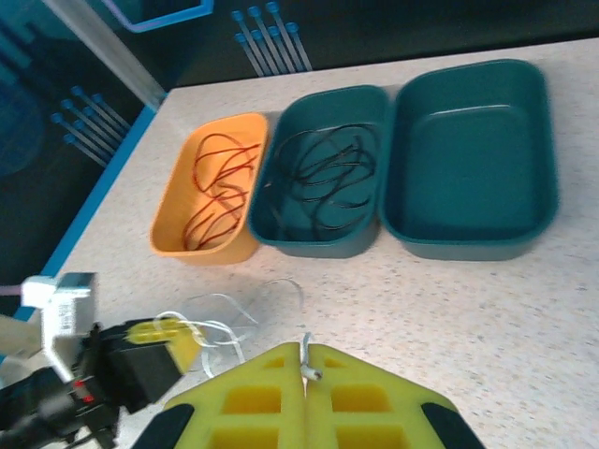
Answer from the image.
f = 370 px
The actual distance between the surface at (77, 337) and the surface at (450, 344) is close to 330 mm.
The surface at (493, 150) lies at roughly 439 mm from the camera.
The depth of the surface at (10, 296) is 696 mm.
The surface at (139, 202) sits 684 mm from the camera.
In this photo, of the surface at (450, 344) and the surface at (77, 337), the more distant one is the surface at (450, 344).
The camera is separated from the surface at (328, 35) by 599 mm.
